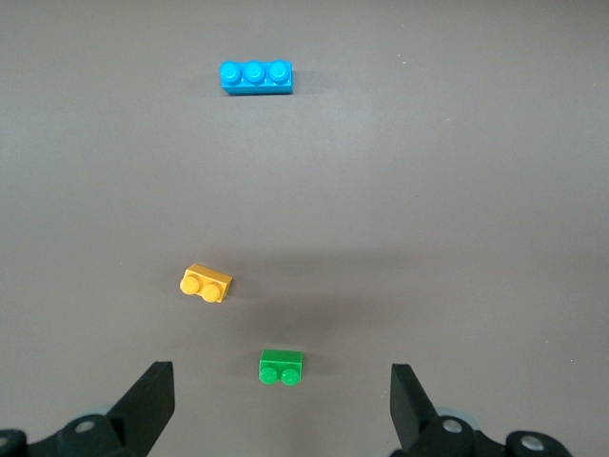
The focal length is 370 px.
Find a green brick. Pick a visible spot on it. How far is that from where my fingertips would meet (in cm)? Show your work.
Where the fingertips would meet: at (284, 372), depth: about 16.4 cm
Green brick: at (282, 366), depth: about 54.3 cm
Ahead = object depth - fingertip depth = 54.3 - 16.4 = 37.9 cm
Right of the fingertips: about -2.7 cm
Down from the fingertips: about 13.5 cm
Total distance = sqrt(ahead^2 + right^2 + down^2) = sqrt(37.9^2 + (-2.7)^2 + 13.5^2) = 40.3 cm
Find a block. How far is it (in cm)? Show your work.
Pixel: (250, 78)
Opposite edges: (220, 78), (291, 76)
Span in pixels = sqrt((291 - 220)^2 + (78 - 76)^2) = 71 px
Actual span: about 9.2 cm
Depth = focal length * actual span / span in pixels = 370 * 9.2 / 71 = 47.9 cm
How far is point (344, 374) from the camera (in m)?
0.59
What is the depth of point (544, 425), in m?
0.60
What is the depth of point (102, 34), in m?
0.51
